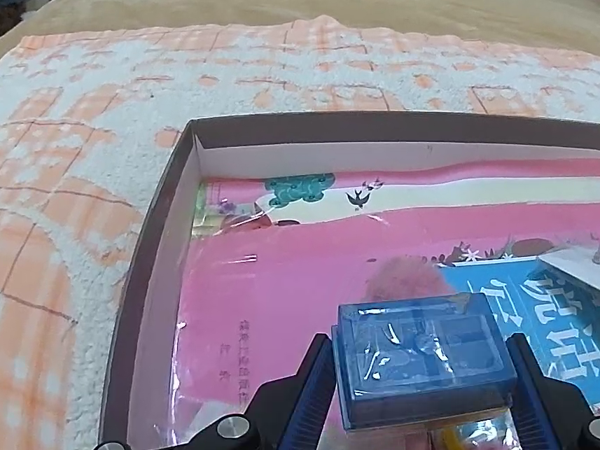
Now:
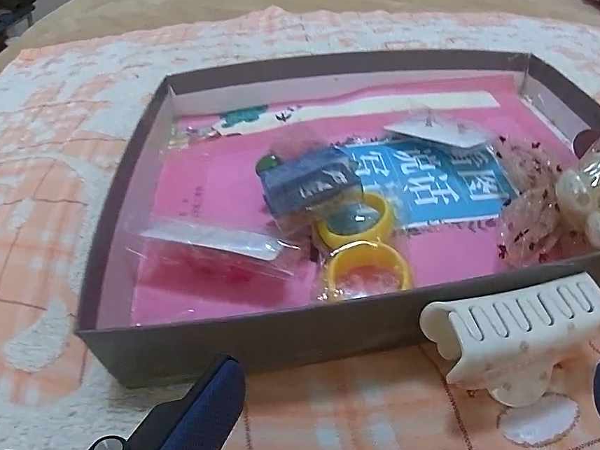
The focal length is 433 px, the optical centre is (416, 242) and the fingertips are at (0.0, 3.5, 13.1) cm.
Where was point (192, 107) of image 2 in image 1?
[226, 166]
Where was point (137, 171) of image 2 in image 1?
[153, 281]
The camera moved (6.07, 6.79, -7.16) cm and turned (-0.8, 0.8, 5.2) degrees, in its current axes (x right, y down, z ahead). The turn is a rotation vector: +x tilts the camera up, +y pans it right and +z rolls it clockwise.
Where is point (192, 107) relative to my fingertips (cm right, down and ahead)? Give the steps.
Match in image 1: (226, 166)
Lens distortion: too large to triangulate
Estimated depth: about 28.1 cm
Right of the camera: about -16.8 cm
Down from the camera: about -10.1 cm
Offset = (right, down, depth) - fingertips = (-16.8, -10.1, 28.1) - (0.0, 3.5, 13.1) = (-16.8, -13.6, 15.0) cm
Between the fingers? no
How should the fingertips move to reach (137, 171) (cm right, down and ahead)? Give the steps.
Match in image 1: (153, 281)
Lens distortion: too large to triangulate
Estimated depth: about 20.2 cm
Right of the camera: about -15.5 cm
Down from the camera: about -4.0 cm
Offset = (right, down, depth) - fingertips = (-15.5, -4.0, 20.2) - (0.0, 3.5, 13.1) = (-15.5, -7.5, 7.1) cm
Between the fingers? no
